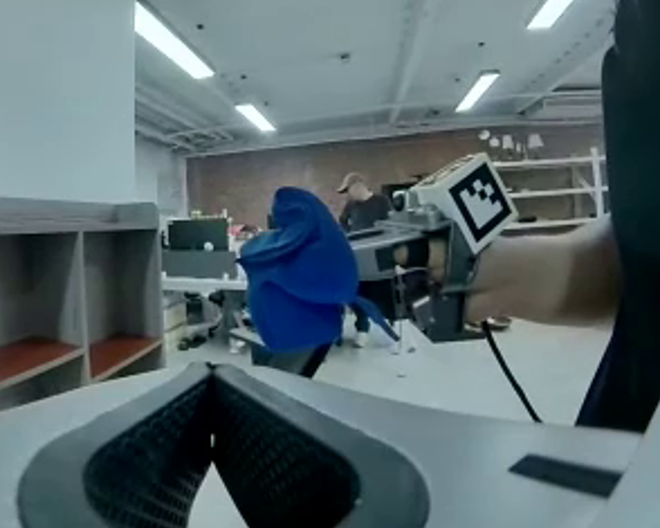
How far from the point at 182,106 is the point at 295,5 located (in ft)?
6.09

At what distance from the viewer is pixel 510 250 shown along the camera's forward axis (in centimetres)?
33.1

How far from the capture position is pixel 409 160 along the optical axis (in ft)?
15.29

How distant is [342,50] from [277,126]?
1.47 m

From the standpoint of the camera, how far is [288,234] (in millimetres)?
285

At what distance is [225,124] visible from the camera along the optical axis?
3751 mm

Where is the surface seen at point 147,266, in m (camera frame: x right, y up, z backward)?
(-0.417, -0.017, -0.709)

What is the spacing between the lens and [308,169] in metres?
4.40

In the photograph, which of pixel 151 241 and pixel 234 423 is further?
pixel 151 241

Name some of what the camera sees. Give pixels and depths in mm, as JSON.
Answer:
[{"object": "cloth", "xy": [295, 268], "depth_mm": 281}]

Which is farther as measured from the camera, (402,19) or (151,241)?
(402,19)

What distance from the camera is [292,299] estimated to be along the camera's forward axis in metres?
0.28

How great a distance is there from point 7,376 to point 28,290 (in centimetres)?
20.7

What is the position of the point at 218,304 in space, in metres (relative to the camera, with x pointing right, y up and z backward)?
(-1.118, -0.445, -3.404)

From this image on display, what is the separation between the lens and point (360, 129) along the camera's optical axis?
444.5cm

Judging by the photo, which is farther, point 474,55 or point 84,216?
point 474,55

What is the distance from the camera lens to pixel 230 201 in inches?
168.64

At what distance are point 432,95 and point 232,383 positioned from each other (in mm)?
4701
